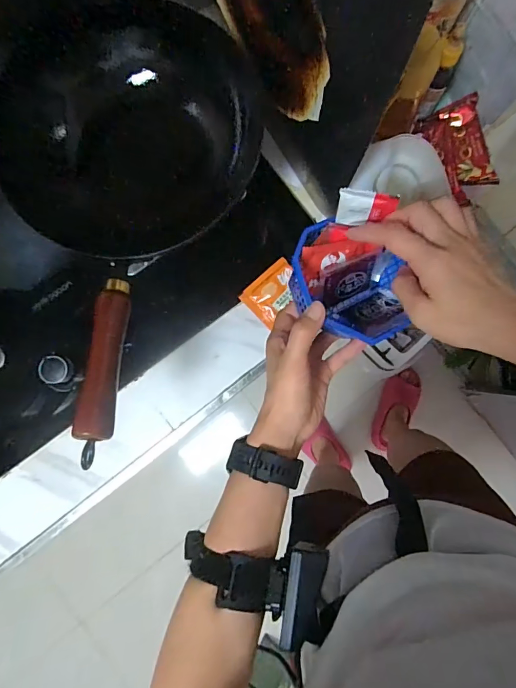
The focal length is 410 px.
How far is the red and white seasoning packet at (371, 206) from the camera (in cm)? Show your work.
Opposite edges: (338, 201), (396, 209)
True size ≈ 5.0 cm
Apparent size = sqrt((396 - 338)^2 + (209 - 201)^2) = 59 px
Distance = focal length * true size / apparent size = 410 * 5.0 / 59 = 34.7 cm
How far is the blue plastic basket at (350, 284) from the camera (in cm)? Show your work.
Opposite edges: (333, 220), (333, 335)
True size ≈ 10.7 cm
Apparent size = 335 - 220 = 115 px
Distance = focal length * true size / apparent size = 410 * 10.7 / 115 = 38.1 cm
